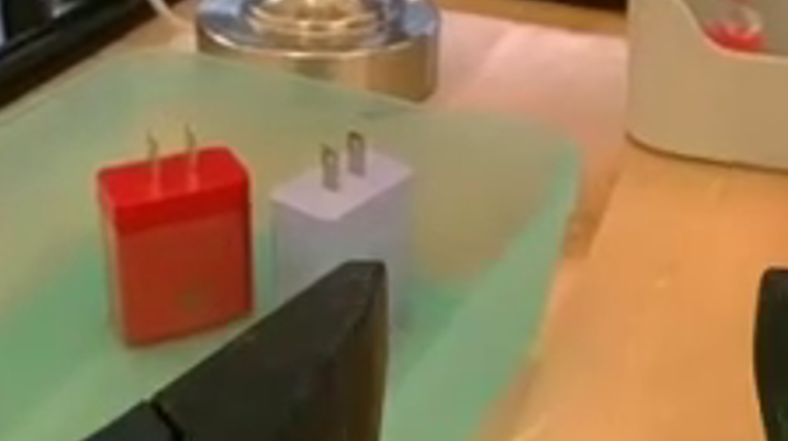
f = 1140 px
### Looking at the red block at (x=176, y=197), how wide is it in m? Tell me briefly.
The breadth of the red block at (x=176, y=197) is about 0.047 m.

